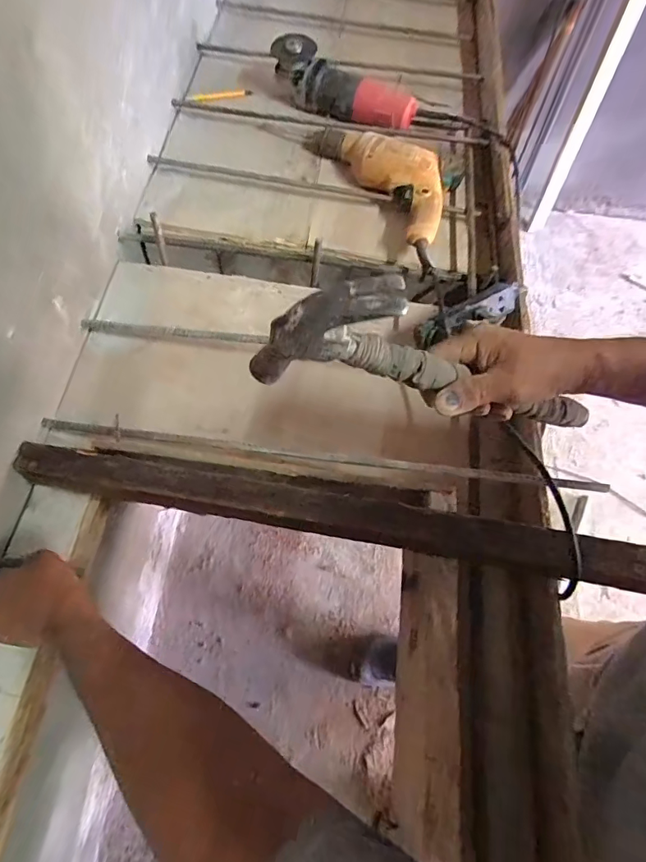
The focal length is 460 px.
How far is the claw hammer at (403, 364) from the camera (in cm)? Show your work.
Edges: (249, 362), (588, 412)
Actual size parallel to the image plane ≈ 28.5 cm
Apparent size = √((588 - 249)² + (412 - 362)²) = 343 px
Depth = focal length × actual size / apparent size = 460 × 28.5 / 343 = 38.2 cm
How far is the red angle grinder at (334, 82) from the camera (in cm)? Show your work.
Edges: (269, 50), (408, 128)
Actual size parallel to the image plane ≈ 28.9 cm
Apparent size = √((408 - 269)² + (128 - 50)²) = 159 px
Depth = focal length × actual size / apparent size = 460 × 28.9 / 159 = 83.6 cm
